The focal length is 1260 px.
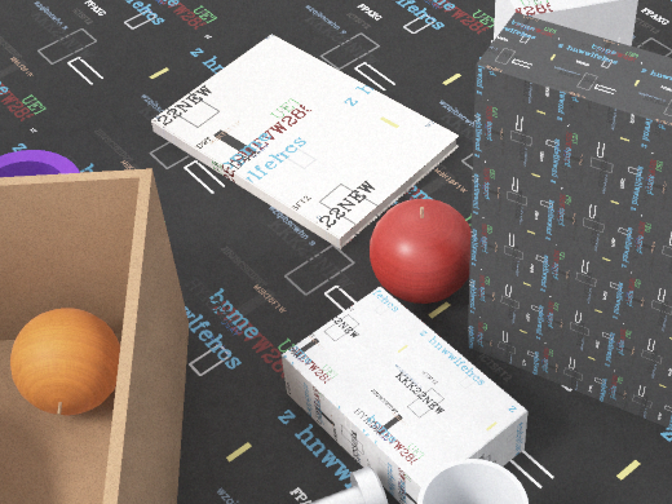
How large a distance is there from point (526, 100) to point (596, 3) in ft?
0.83

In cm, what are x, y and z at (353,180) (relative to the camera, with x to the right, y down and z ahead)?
(1.5, -6.1, 106.3)

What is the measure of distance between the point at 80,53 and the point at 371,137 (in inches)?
12.49

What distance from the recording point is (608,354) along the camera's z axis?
2.862 feet

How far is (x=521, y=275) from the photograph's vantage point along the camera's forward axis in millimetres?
862

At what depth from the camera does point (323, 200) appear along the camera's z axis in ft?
3.44

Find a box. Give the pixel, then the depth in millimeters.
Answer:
(401, 396), 869 millimeters

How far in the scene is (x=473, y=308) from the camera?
916 mm

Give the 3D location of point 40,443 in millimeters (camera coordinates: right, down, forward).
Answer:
(-215, 139, 916)

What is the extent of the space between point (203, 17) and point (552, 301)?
1.787 ft

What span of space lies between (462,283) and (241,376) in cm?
18.2

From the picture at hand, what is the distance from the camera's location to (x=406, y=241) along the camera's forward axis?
3.072ft

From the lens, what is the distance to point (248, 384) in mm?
944

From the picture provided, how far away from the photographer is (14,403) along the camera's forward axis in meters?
0.94

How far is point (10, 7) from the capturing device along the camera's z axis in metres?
1.28

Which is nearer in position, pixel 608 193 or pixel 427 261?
pixel 608 193
